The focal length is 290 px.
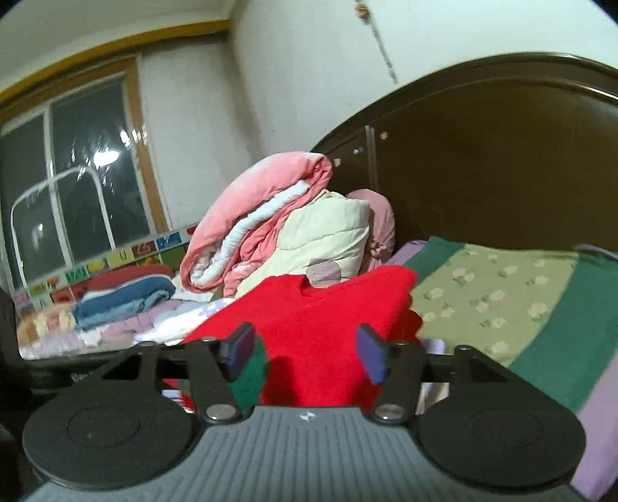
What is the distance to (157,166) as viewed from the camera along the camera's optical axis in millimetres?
1558

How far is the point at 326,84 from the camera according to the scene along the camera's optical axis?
947 millimetres

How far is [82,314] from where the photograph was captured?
104.4 cm

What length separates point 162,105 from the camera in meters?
1.523

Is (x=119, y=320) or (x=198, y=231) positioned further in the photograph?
(x=119, y=320)

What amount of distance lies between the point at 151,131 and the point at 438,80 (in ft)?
5.541

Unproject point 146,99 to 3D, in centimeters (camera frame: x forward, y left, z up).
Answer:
(147.7, 104.6, 107.8)

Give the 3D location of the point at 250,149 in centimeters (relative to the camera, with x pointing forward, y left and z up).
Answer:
(175.3, 35.7, 72.9)

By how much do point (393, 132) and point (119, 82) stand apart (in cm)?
192.0

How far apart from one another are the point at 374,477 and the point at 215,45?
2.330m

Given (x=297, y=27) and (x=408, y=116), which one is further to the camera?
(x=297, y=27)

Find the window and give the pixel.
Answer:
(70, 185)

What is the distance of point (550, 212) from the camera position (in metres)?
0.345

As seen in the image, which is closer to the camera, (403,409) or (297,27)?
(403,409)

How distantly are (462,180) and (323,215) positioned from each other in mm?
311

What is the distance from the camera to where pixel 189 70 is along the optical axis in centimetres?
155.2

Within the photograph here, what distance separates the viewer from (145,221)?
1567mm

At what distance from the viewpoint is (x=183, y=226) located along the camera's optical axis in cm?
164.4
